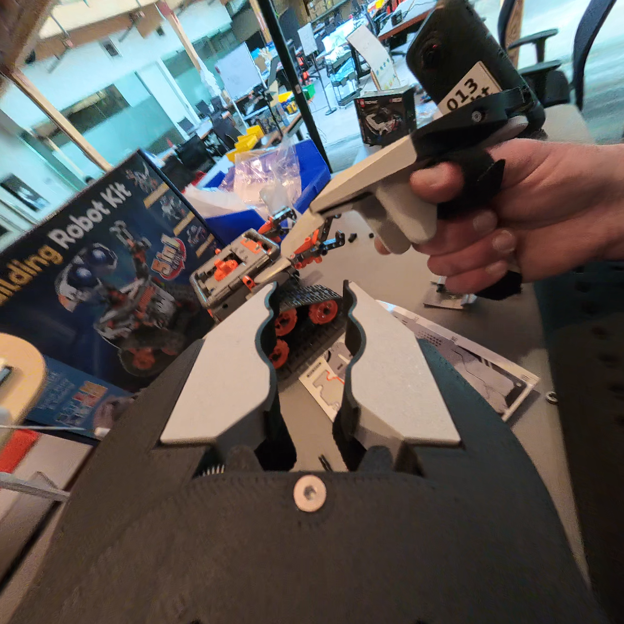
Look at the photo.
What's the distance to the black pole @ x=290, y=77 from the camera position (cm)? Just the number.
119.9
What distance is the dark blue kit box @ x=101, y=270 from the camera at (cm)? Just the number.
31.0
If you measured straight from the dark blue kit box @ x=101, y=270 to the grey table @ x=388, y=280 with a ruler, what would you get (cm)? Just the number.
34.7
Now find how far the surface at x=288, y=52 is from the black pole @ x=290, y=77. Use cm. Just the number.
8.2
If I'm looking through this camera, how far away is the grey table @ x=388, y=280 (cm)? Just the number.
33.0
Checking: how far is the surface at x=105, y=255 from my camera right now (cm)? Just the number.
31.2
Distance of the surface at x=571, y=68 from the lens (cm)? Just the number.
229.1
